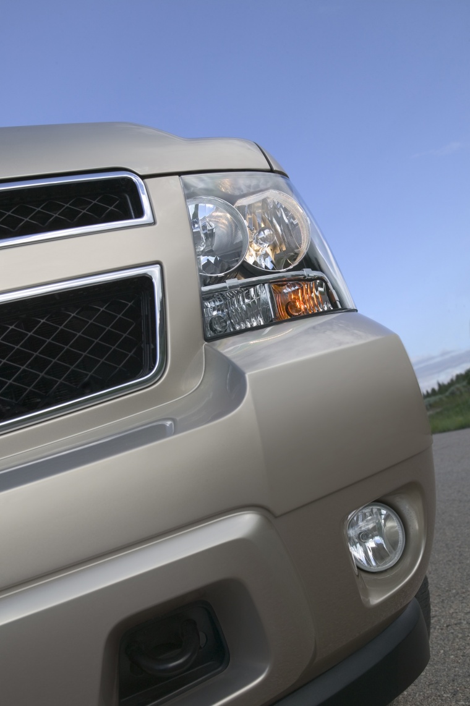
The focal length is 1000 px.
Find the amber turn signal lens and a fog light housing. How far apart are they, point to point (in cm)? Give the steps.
Amber turn signal lens: pixel (300, 298), depth ≈ 164.3 cm
Fog light housing: pixel (375, 537), depth ≈ 149.7 cm
Offset across the image ≈ 38.0 cm
Depth offset = 164.3 − 149.7 = 14.6 cm
Distance = √(offset across the image² + depth offset²) = √(38.0² + 14.6²) = 40.7 cm
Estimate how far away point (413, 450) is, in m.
1.49
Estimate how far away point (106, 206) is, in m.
1.58
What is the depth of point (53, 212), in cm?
155.8
